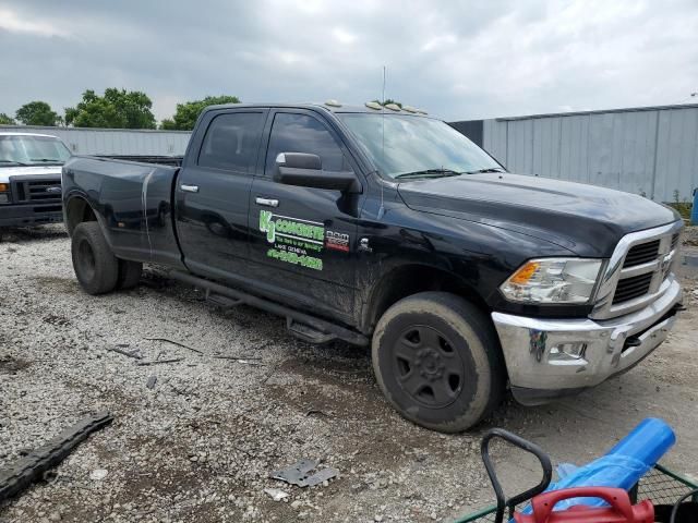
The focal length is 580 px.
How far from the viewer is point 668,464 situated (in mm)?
3010

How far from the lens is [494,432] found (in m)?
1.73

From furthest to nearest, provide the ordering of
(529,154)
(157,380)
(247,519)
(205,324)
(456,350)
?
(529,154), (205,324), (157,380), (456,350), (247,519)

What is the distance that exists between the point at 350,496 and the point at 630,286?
5.97 feet

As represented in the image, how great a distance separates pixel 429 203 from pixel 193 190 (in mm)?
2190

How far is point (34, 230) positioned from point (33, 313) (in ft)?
21.0

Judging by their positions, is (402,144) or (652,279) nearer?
(652,279)

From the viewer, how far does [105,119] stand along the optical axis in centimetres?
5319

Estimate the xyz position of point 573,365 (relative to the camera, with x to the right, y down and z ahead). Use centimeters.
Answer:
(110, 51, 284)

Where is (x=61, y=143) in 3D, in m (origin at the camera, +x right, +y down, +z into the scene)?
(-5.47, -2.25, 11.01)

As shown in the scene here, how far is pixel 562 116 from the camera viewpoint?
45.1 feet

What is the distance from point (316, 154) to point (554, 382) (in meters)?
2.11

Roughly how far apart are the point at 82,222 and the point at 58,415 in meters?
3.17

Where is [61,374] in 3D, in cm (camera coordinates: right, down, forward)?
(-201, 79, 404)

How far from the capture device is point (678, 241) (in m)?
3.67

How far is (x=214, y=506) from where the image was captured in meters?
2.66

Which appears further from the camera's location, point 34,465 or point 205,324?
point 205,324

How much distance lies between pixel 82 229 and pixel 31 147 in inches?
223

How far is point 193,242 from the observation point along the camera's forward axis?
4734 mm

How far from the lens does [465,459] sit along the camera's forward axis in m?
3.05

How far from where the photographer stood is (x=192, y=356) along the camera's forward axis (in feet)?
14.5

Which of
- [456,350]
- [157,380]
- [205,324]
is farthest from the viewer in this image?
[205,324]

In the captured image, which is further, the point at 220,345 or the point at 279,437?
the point at 220,345
